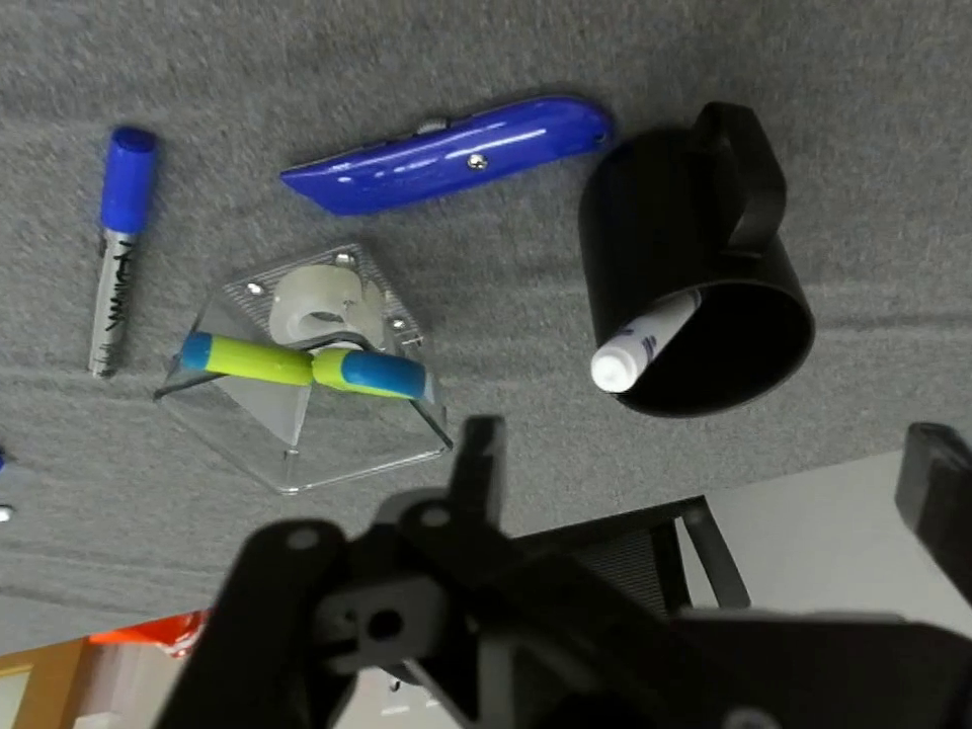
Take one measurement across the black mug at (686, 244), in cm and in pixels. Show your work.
True size ≈ 12.5 cm
Opposite edges: (663, 128), (721, 411)
Size in the image = sqrt((721 - 663)^2 + (411 - 128)^2) = 289 px
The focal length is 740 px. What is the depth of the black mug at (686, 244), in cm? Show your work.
Depth = focal length * true size / size in the image = 740 * 12.5 / 289 = 32.0 cm
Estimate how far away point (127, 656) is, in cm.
199.7
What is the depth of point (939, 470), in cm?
14.6
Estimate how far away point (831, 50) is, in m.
0.31
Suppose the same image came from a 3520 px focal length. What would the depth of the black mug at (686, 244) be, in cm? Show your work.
Depth = focal length * true size / size in the image = 3520 * 12.5 / 289 = 152.2 cm
